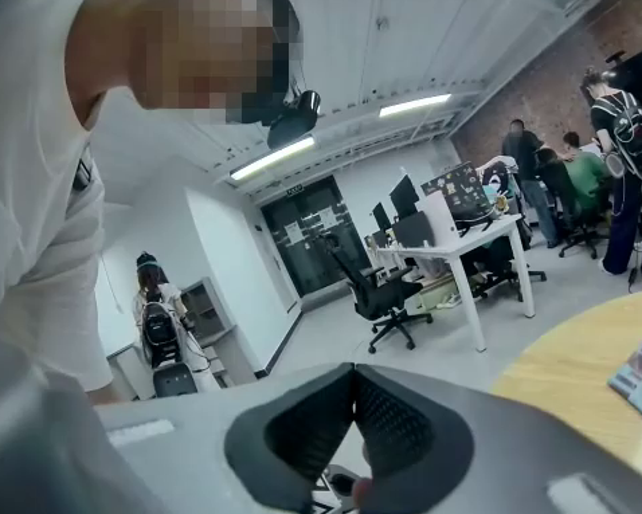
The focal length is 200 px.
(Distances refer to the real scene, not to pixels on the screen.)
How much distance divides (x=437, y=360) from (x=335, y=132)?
139.79 inches

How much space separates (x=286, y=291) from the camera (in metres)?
4.14

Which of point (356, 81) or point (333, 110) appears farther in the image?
point (333, 110)

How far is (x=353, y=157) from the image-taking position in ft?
13.15

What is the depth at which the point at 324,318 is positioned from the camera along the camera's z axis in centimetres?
334.5

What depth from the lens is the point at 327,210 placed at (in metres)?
4.48

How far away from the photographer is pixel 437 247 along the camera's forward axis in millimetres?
1157

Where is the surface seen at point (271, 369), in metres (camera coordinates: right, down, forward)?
(-0.624, 1.351, 2.257)

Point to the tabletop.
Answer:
(590, 344)

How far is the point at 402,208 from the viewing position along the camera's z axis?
5.565ft

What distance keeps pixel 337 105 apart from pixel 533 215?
3814mm

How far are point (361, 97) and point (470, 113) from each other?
2.45m

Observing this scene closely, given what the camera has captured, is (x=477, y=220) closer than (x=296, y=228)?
Yes

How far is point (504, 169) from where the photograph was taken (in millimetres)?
1247

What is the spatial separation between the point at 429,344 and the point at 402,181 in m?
1.32

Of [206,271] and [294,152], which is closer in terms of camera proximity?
[206,271]

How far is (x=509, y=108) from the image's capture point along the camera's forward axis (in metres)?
2.03

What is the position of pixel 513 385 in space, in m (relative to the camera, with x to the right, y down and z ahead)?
(0.274, 0.191, 0.182)
